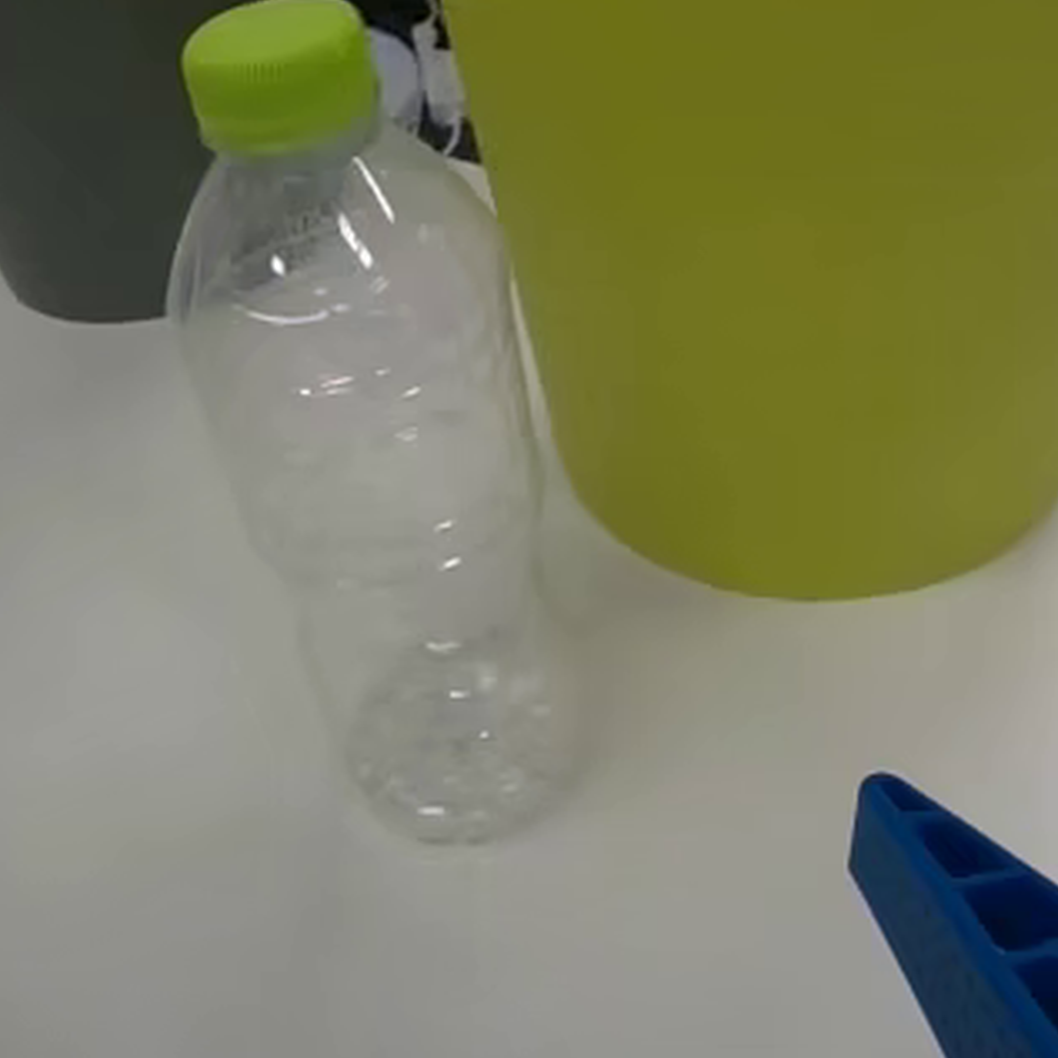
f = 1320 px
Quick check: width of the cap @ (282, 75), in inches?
1.2 in wide.

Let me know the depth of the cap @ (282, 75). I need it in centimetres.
The depth is 20.9 cm.

